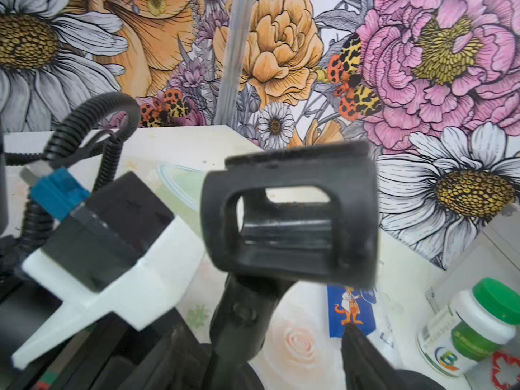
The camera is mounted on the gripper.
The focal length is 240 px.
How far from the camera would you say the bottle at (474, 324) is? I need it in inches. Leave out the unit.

9

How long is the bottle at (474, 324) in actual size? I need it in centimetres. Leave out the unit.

11

